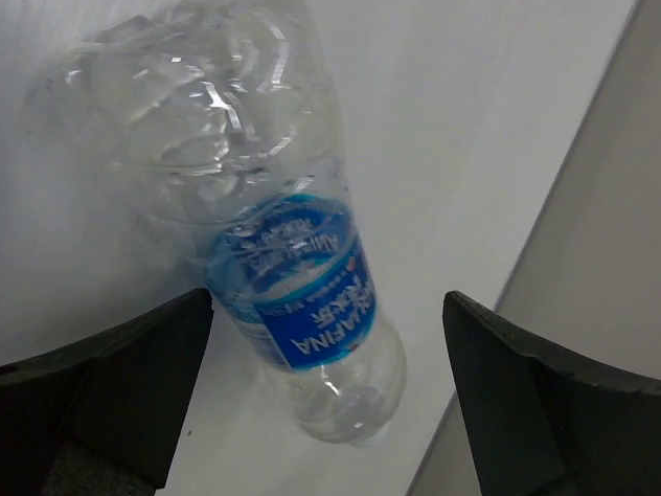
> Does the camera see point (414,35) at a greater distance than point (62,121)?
Yes
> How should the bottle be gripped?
Grip it gently around the middle, since thin plastic crushes easily.
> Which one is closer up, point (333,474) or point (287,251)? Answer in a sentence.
That's point (287,251).
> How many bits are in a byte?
Eight bits
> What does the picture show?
A clear plastic bottle with a blue label lies on a pale surface between two dark gripper fingers.
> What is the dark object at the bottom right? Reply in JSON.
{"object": "gripper finger"}
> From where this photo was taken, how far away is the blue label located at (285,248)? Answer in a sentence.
The depth is 13.2 cm.
